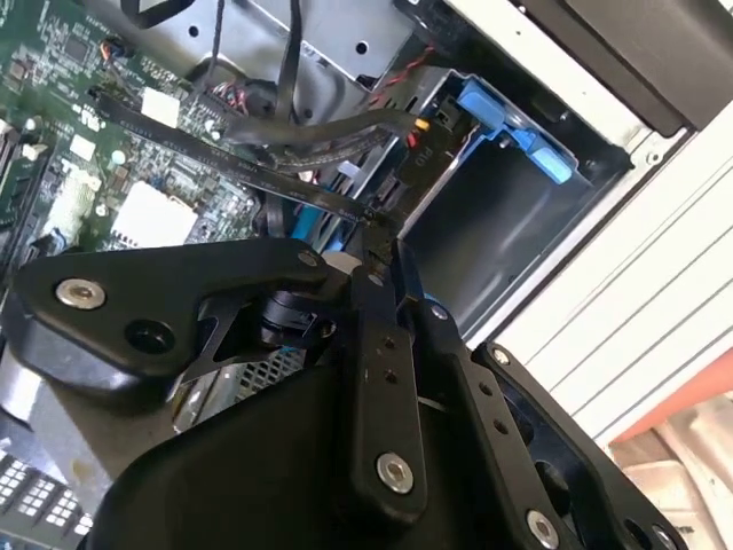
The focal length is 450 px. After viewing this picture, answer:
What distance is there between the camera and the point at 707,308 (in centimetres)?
37.1

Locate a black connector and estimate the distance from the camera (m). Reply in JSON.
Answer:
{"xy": [418, 154], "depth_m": 0.158}

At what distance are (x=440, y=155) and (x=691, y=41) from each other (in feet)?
0.260

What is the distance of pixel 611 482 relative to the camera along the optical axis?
8.5 cm

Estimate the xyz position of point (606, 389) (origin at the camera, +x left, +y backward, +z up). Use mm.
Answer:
(-218, -408, -104)

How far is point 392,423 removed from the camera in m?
0.073

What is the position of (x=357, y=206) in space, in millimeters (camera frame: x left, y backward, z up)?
(3, -153, 23)

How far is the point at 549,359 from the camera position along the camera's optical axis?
392 mm

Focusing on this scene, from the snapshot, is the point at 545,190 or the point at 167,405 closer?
the point at 167,405

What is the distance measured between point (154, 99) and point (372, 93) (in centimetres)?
15.1

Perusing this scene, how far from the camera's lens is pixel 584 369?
39.7 centimetres

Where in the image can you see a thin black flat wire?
(286, 185)

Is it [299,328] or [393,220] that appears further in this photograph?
[393,220]

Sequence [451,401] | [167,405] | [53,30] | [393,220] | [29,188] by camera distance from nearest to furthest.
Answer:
[167,405] < [451,401] < [393,220] < [53,30] < [29,188]

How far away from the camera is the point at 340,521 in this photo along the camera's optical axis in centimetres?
6.2

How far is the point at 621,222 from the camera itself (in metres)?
0.337

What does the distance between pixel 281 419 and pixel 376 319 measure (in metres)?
0.032

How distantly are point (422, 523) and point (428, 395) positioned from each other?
38mm

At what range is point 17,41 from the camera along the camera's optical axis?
0.262 metres
